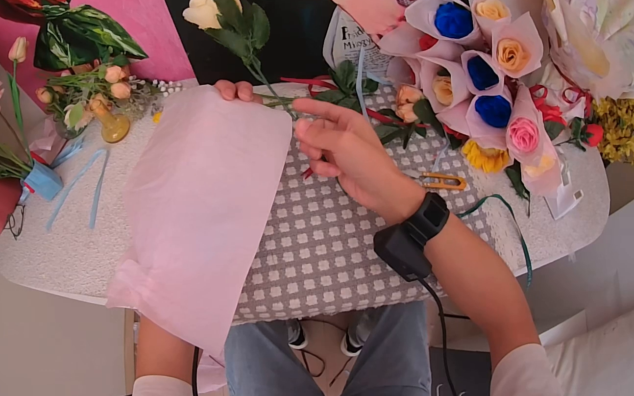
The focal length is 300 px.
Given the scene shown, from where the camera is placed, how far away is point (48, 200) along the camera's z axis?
0.39 metres

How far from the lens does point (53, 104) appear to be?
1.206 feet

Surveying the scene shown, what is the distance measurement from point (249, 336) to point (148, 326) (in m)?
0.34

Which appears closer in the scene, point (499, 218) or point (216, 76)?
point (499, 218)

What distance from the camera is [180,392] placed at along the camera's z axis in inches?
9.20

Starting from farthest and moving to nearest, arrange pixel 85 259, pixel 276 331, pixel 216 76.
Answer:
1. pixel 276 331
2. pixel 216 76
3. pixel 85 259

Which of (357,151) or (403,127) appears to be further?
(403,127)

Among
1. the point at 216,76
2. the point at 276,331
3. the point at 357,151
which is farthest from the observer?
the point at 276,331

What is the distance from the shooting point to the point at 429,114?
42.6 cm

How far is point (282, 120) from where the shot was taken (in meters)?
0.34

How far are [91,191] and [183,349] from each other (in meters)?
0.31

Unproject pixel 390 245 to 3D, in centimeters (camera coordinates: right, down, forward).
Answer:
(7.2, 4.5, 28.5)

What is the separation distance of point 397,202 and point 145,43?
17.96 inches

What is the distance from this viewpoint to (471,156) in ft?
1.37

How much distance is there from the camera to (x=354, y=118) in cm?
32.3

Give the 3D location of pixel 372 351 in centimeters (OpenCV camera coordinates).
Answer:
(13.2, 33.3, 59.4)

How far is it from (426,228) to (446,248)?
0.124 ft

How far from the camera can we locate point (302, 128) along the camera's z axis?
0.32 meters

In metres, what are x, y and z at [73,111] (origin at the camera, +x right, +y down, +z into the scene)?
(-0.393, -0.144, 0.359)

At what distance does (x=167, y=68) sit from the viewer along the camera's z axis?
18.21 inches

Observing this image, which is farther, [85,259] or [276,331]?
[276,331]

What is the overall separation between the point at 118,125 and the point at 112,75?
9.3cm

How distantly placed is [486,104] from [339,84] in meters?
0.23
